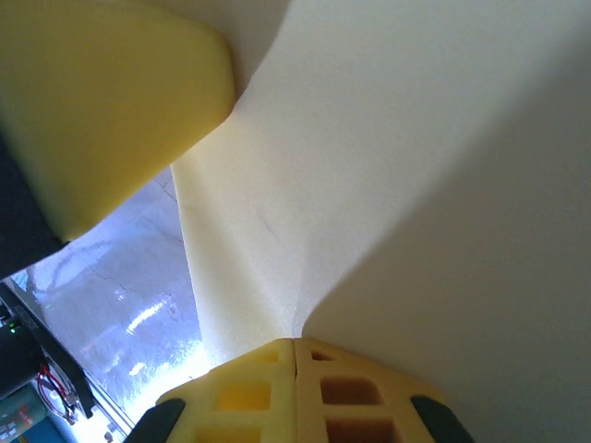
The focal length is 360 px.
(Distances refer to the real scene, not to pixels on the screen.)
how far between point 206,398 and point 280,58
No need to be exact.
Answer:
Roughly 61 mm.
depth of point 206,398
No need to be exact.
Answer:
Roughly 64 mm.
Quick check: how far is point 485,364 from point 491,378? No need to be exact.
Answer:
Roughly 3 mm.
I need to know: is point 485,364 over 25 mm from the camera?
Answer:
Yes.
